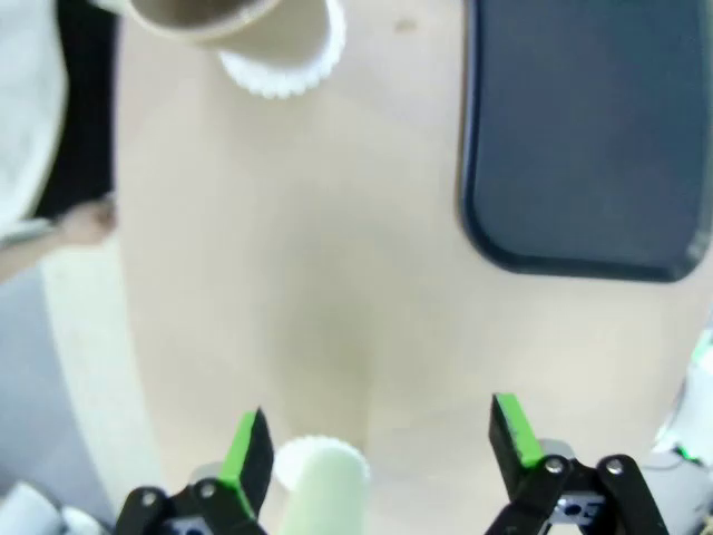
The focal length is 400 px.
closest to cam between the spot at (666, 172) and the spot at (469, 424)? Use a full sentence. Answer: When the spot at (666, 172) and the spot at (469, 424) are compared by distance to the camera, the closer is the spot at (666, 172).
Can you tell if the spot at (392, 194) is closer to the camera than the spot at (564, 501)? Answer: No
i need the depth for the spot at (192, 70)
Measure in cm. Roughly is fine. Use a full sentence. Answer: The spot at (192, 70) sits 27 cm from the camera.
